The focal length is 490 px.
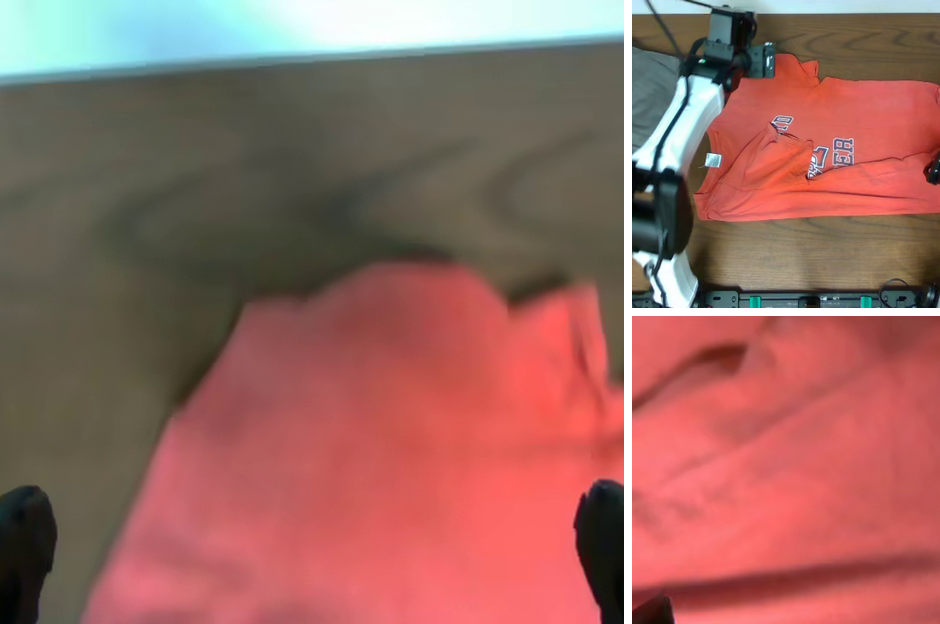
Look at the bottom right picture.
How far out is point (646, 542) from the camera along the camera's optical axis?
0.246 m

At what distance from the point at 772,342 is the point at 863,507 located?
7.5 cm

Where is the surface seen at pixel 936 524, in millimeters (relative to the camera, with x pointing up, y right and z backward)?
(-21, 59, -188)

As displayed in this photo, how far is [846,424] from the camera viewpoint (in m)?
0.192

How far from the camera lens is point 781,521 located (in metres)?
0.214

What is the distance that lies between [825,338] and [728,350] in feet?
0.138

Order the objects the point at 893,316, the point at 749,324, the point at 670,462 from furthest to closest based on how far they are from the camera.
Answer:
the point at 670,462, the point at 749,324, the point at 893,316

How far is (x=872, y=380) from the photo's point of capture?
0.184 metres

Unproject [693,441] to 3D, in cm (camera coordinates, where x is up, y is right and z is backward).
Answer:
(1.3, -3.9, -22.1)

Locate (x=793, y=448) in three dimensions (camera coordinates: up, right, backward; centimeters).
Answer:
(0.9, 0.4, -20.3)

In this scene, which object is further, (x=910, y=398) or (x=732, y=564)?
(x=732, y=564)

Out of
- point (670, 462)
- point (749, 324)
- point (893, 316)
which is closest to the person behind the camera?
point (893, 316)

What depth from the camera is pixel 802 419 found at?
0.199 metres

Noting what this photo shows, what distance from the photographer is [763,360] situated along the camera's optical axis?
199 mm

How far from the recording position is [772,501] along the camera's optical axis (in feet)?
0.700

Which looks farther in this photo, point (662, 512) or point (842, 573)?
point (662, 512)

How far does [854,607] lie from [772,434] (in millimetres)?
81

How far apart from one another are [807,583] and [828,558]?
0.054 feet

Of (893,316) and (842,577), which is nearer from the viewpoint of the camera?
(893,316)

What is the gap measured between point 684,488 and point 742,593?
5.4cm

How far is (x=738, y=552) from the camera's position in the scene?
0.226m

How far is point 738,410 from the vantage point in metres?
0.209

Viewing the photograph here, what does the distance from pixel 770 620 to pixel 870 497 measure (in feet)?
0.254
